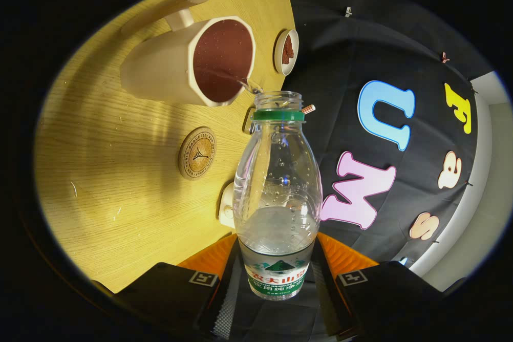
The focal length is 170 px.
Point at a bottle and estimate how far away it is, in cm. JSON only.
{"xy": [277, 187], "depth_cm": 9.1}
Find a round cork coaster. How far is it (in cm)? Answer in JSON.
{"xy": [195, 151], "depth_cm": 24.5}
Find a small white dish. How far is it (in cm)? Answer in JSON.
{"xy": [284, 68], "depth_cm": 52.0}
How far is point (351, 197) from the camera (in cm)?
63.4
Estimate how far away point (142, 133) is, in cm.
14.8
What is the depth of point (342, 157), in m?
0.625
